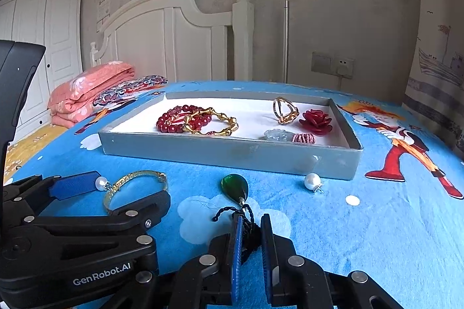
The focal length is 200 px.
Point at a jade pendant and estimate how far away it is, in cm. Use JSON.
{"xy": [233, 185], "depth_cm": 16.2}
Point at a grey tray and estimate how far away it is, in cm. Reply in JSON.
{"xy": [263, 155], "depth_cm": 17.3}
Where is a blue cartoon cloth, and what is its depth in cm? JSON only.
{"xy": [415, 221], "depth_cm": 12.7}
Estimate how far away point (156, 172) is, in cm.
17.9
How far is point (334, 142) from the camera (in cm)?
22.4
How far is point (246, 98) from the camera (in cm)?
31.4
